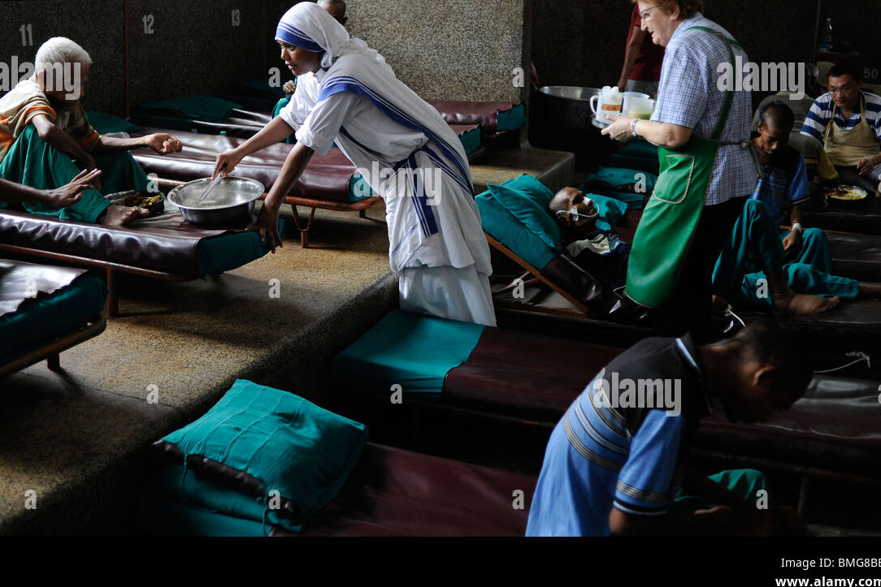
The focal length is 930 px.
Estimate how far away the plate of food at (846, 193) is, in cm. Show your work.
Endpoints: (826, 191), (867, 196)
Physical span ≈ 26.5 cm
Apparent span = √((867 − 826)² + (196 − 191)²) = 41 px
Distance from the camera = focal length × physical span / apparent span = 930 × 26.5 / 41 = 601.1 cm
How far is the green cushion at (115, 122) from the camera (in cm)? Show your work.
Endpoints: (88, 119), (138, 128)
Physical span ≈ 32.5 cm
Apparent span = √((138 − 88)² + (128 − 119)²) = 51 px
Distance from the camera = focal length × physical span / apparent span = 930 × 32.5 / 51 = 592.6 cm
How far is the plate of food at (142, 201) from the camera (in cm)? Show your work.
Endpoints: (108, 200), (173, 205)
Physical span ≈ 30.0 cm
Apparent span = √((173 − 108)² + (205 − 200)²) = 65 px
Distance from the camera = focal length × physical span / apparent span = 930 × 30.0 / 65 = 429.2 cm
